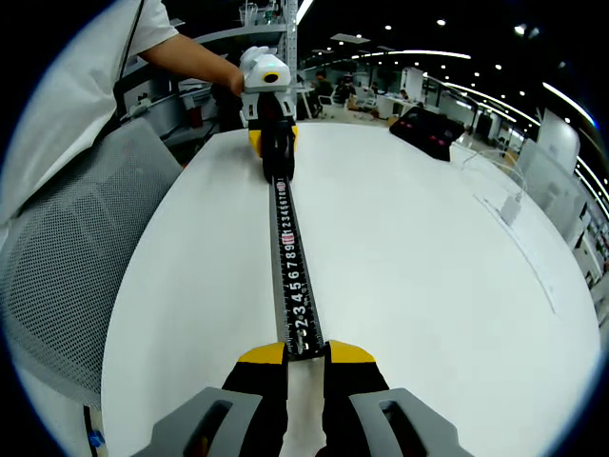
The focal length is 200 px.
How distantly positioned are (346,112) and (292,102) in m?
4.419

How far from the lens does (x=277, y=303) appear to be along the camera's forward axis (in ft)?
0.491

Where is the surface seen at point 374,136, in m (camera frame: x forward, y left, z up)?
(0.480, -0.186, 0.294)

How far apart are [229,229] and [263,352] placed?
5.90 inches

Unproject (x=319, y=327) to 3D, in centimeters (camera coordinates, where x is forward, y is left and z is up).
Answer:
(12.2, -0.8, -5.5)

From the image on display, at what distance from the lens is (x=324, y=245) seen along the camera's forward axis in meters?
0.195

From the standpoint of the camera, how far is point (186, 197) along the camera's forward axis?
25.5 centimetres

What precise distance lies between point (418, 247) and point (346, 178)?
150 mm

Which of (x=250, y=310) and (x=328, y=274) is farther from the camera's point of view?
(x=328, y=274)

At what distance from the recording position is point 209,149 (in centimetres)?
41.3

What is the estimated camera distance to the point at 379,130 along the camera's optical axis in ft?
1.778

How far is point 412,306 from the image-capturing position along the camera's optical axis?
5.88 inches

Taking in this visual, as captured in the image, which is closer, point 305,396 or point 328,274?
point 305,396

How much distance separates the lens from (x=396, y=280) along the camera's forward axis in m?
0.167

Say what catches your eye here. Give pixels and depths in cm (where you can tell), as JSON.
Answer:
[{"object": "mesh chair", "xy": [67, 277]}, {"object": "blade", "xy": [290, 277], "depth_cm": 15.6}, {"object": "tabletop", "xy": [420, 248], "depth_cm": 19.5}]

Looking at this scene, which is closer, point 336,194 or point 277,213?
point 277,213

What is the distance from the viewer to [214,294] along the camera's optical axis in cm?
15.2

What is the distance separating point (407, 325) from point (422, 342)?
0.020 meters
